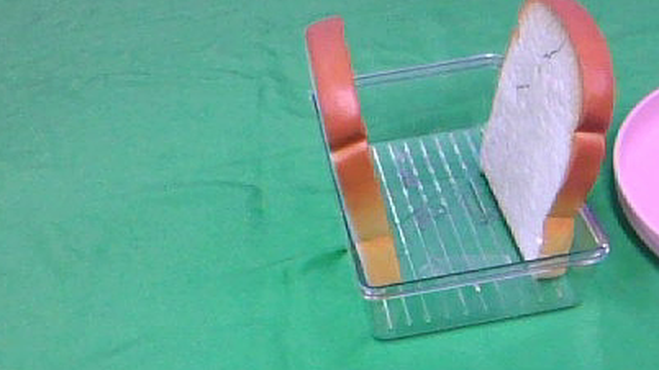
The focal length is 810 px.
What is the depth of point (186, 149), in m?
0.58
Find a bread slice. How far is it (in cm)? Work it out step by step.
Position in the image: (553, 100)
Edges: (517, 245), (580, 6)
Size in the image = sqrt((580 - 517)^2 + (245 - 6)^2) = 247 px
Real size: about 13.9 cm
Depth = focal length * real size / size in the image = 810 * 13.9 / 247 = 45.6 cm
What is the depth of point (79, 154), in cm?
58.0
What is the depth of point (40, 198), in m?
0.55
